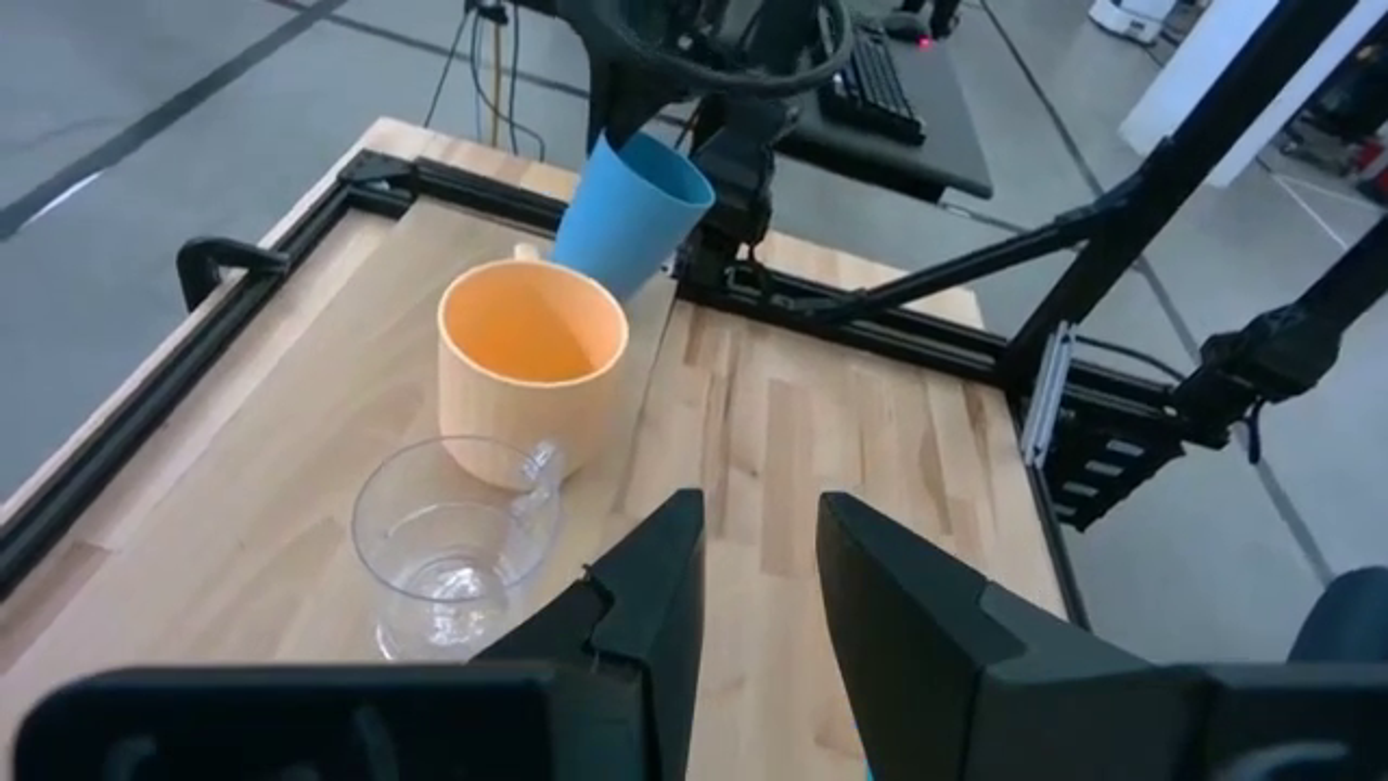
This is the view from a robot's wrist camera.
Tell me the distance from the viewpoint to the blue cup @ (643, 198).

15.6 in

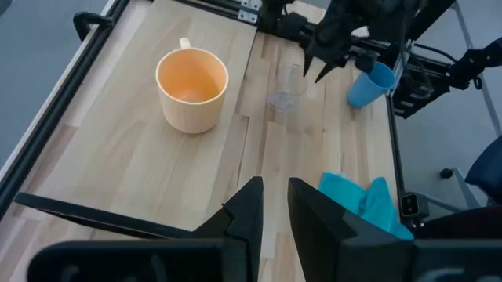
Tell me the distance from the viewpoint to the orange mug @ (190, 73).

13.5 in

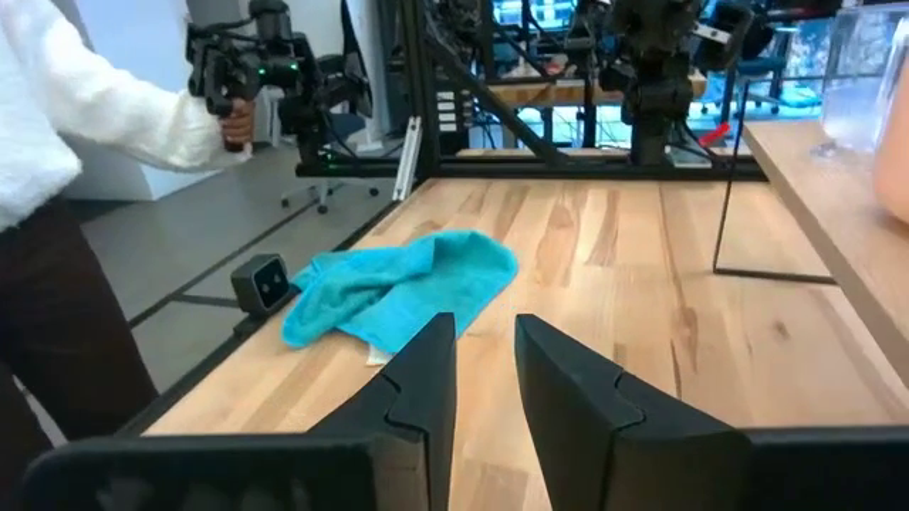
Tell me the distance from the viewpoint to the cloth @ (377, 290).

17.8 in

